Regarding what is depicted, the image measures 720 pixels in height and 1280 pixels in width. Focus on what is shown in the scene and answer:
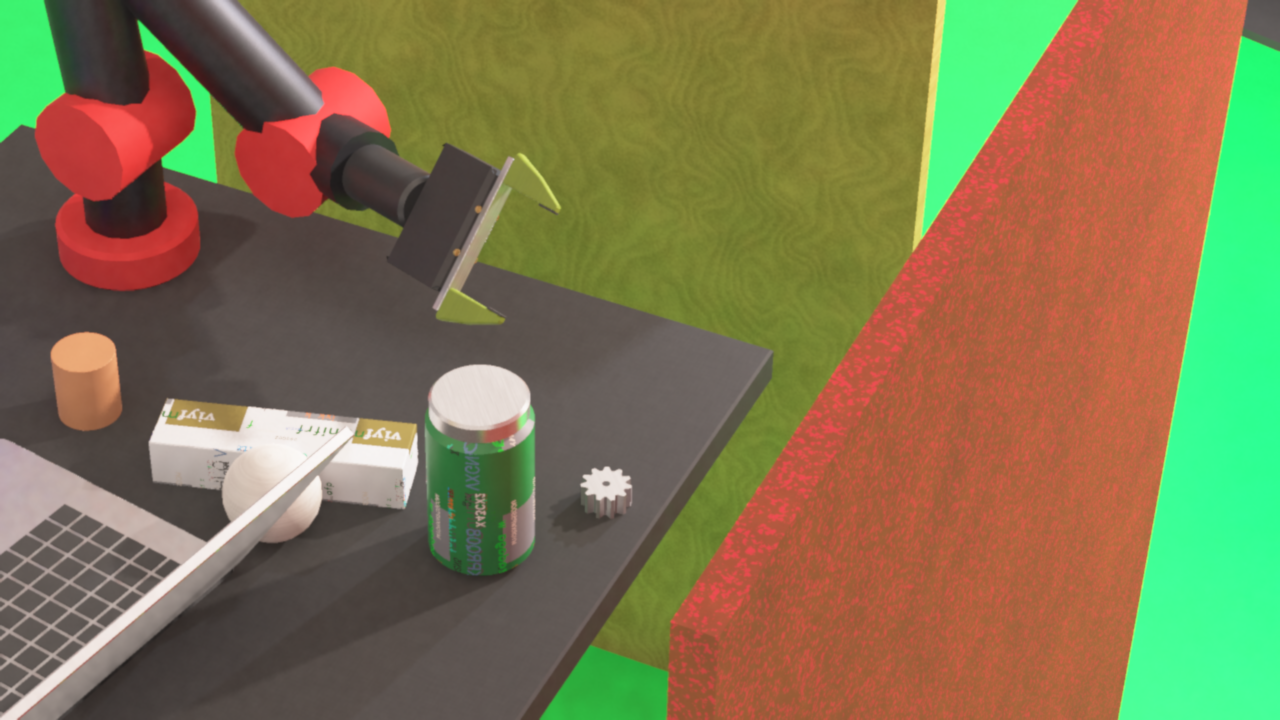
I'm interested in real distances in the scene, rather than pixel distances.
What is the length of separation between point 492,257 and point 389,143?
0.485 meters

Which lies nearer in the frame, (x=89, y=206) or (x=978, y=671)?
(x=978, y=671)

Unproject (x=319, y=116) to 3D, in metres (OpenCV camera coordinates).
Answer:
(-0.238, -0.181, 2.161)

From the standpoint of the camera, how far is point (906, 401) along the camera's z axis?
4.196 ft

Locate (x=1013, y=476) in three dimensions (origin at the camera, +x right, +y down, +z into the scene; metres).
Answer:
(0.200, 0.062, 1.559)

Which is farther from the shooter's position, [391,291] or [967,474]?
[391,291]

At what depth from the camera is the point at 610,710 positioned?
9.222 feet

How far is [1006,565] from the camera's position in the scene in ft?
5.298

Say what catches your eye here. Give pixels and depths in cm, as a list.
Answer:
- ball (260,478): 193.8 cm
- gear (606,492): 200.2 cm

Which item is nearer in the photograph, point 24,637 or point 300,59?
point 24,637

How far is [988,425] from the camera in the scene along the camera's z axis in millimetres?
1459

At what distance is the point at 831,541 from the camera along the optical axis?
1.225 m

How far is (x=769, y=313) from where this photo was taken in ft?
8.297

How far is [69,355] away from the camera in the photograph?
2.047 m

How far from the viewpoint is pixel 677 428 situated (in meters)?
2.083

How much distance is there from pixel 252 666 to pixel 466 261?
33.9 cm

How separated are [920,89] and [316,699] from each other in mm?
765

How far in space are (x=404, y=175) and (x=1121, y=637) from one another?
0.621 m
